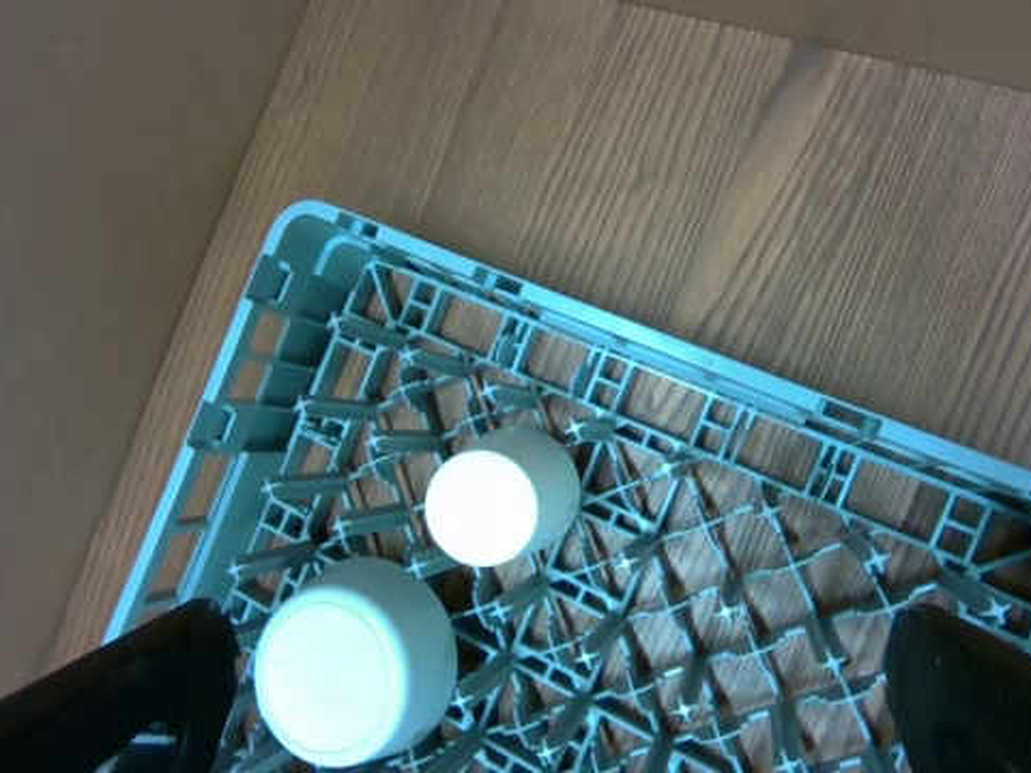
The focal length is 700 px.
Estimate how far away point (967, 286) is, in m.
0.408
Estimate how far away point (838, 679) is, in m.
0.399
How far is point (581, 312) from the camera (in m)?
0.369
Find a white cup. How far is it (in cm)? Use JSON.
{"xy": [357, 640], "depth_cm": 38.2}
